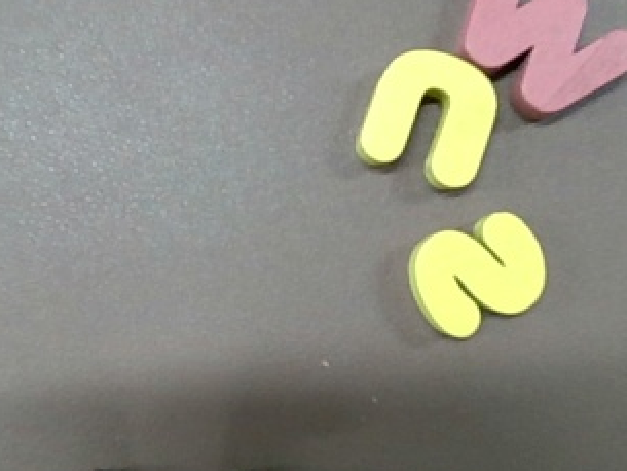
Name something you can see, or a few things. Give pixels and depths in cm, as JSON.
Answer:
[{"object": "yellow arch letter", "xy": [432, 73], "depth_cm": 15.6}]

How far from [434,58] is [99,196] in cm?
7.1

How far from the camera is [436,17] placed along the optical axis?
164mm

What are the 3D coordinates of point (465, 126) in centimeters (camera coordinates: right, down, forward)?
(2.9, -2.1, 15.7)

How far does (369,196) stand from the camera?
16.1 centimetres

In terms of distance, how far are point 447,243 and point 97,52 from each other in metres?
0.079

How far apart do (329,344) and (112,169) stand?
5.5 centimetres

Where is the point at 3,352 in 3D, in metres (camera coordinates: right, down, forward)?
(-0.061, 0.023, 0.152)

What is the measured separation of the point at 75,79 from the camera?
15.6 centimetres

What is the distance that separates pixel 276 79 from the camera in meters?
0.160

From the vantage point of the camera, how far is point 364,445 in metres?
0.159

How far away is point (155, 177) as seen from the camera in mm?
157

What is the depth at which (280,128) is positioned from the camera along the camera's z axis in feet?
0.524

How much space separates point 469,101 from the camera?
6.18 inches

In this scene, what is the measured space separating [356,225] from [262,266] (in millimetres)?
20
